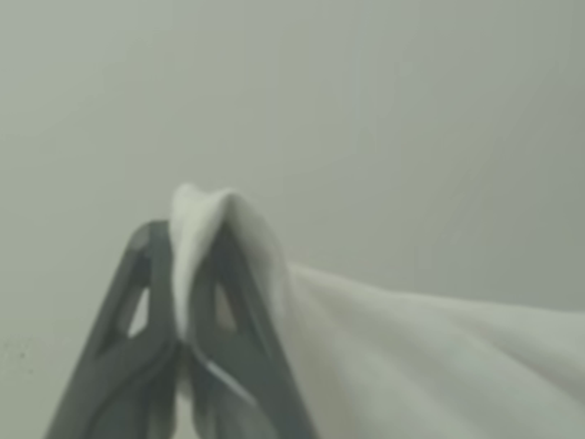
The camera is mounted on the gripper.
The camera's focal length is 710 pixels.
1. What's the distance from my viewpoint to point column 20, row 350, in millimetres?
532 mm
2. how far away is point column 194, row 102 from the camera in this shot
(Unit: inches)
23.6 in
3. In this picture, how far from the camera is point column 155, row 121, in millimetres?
588 mm
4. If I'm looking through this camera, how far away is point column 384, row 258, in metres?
0.638 m
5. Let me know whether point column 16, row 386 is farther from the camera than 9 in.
yes
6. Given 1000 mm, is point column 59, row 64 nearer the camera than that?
yes
